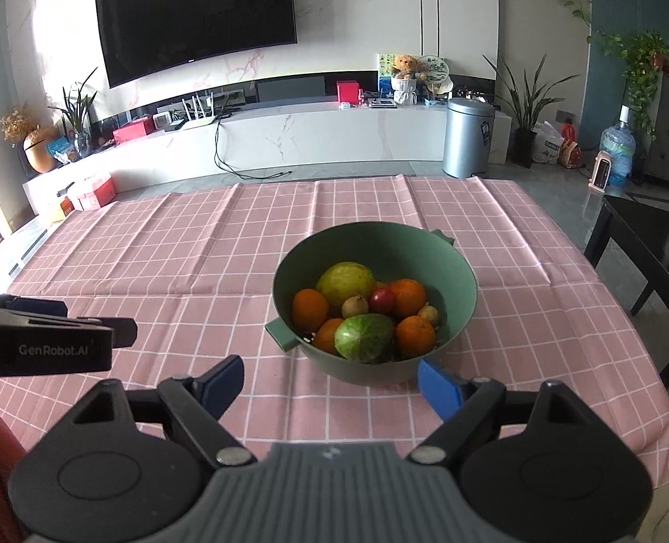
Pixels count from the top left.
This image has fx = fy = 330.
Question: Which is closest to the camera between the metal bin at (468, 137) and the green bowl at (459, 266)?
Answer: The green bowl is nearer the lens.

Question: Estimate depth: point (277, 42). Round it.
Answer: I'd estimate 145 cm.

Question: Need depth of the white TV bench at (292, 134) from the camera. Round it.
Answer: That's 168 cm.

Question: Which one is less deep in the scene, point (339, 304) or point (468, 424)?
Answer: That's point (468, 424).

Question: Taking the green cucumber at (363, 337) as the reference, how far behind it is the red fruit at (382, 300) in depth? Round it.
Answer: Approximately 13 cm.

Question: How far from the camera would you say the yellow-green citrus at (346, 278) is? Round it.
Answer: The camera is 34 cm from the yellow-green citrus at (346, 278).

